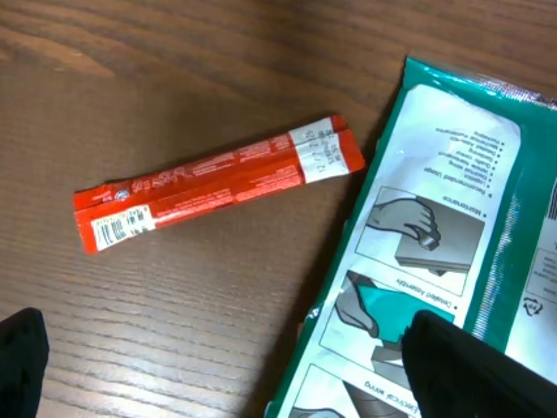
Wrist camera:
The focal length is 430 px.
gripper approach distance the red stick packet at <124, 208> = 12.5cm.
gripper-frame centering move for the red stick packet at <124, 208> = Left by 5.1cm and down by 3.9cm.
